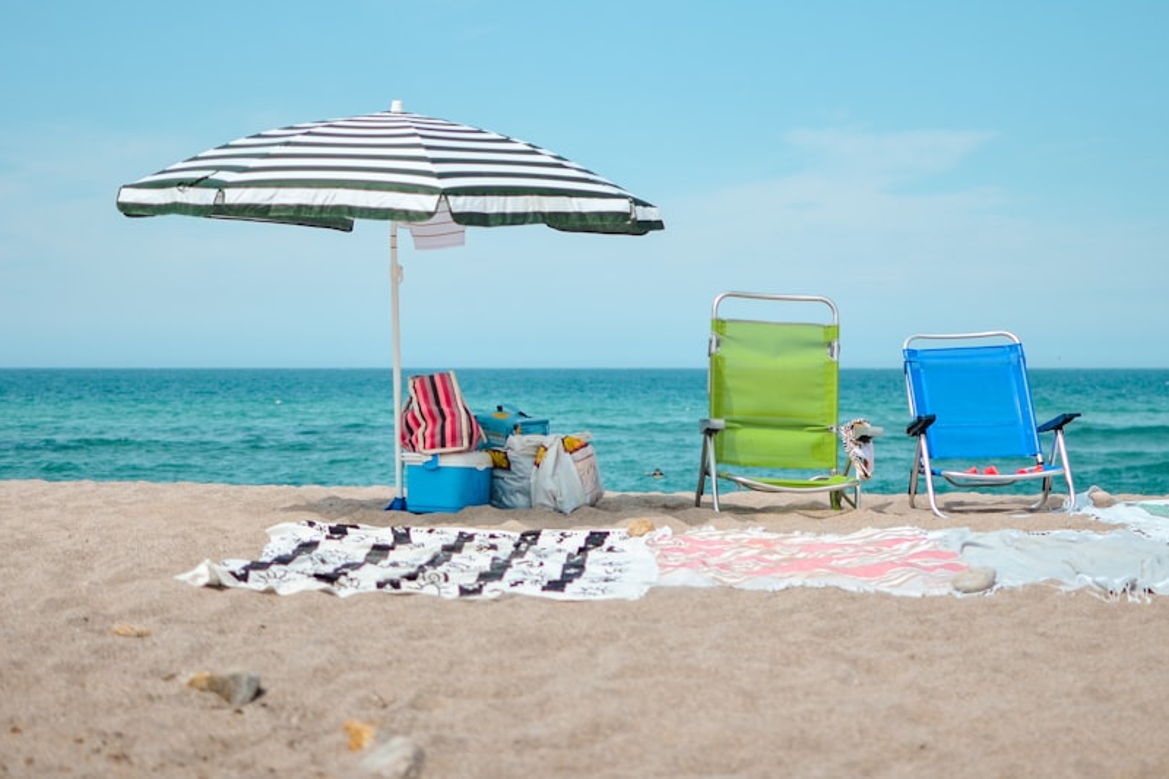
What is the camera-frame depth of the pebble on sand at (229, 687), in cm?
286.1
